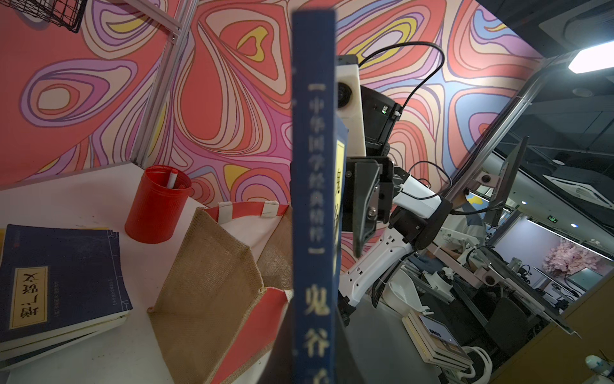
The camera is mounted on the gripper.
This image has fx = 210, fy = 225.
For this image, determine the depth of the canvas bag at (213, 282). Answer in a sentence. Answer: It's about 13.9 inches away.
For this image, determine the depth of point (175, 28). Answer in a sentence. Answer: It's about 25.7 inches away.
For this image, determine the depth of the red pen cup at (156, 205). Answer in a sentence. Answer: It's about 19.5 inches away.
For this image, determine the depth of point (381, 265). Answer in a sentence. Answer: It's about 19.8 inches away.
